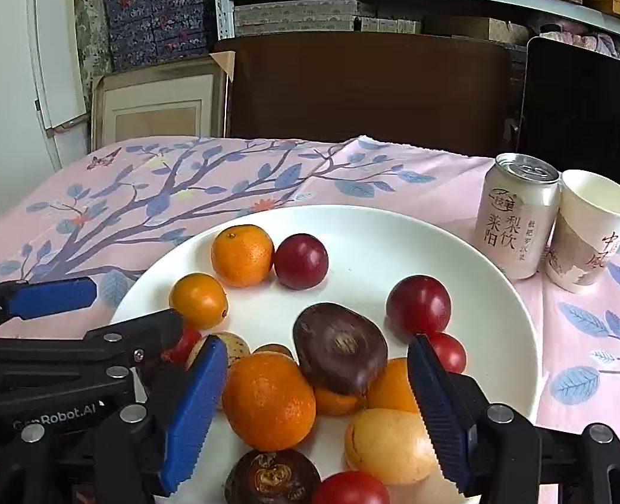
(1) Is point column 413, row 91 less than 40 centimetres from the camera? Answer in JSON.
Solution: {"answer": false}
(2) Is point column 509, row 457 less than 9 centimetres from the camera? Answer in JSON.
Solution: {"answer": true}
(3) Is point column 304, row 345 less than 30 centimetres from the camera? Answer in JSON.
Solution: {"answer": true}
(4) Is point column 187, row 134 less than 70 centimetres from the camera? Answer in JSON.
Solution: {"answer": false}
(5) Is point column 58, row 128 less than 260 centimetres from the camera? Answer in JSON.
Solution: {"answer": true}
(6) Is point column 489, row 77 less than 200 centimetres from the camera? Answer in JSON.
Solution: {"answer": true}
